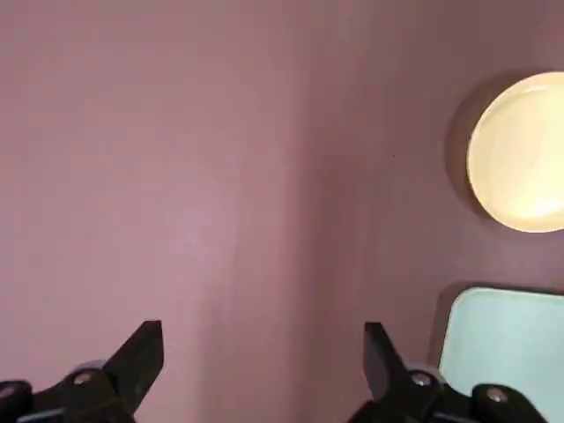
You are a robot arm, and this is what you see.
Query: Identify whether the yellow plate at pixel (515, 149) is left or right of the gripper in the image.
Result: Right
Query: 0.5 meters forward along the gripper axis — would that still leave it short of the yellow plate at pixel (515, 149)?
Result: No
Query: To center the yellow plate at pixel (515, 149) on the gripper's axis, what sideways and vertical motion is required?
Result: 0.287 meters to the right, 0.099 meters up
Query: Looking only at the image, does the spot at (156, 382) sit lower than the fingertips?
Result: Yes
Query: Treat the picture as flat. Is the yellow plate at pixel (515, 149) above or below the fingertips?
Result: Above
